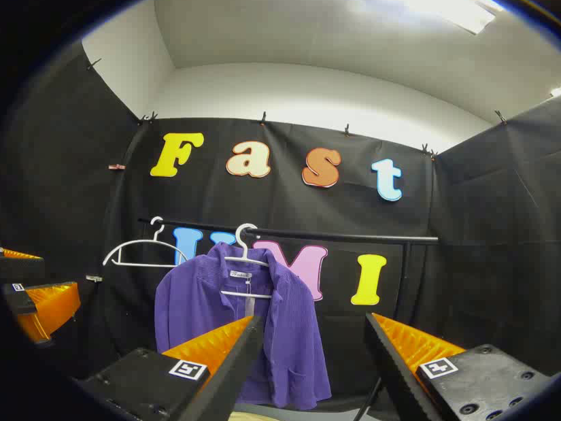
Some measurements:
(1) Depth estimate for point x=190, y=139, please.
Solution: The camera is 115.6 cm from point x=190, y=139.
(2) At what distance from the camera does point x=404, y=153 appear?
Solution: Close to 116.3 cm.
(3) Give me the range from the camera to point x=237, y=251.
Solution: Around 53.3 cm.
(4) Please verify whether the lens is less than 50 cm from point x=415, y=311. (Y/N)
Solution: N.
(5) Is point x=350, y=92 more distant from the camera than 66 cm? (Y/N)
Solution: Y.
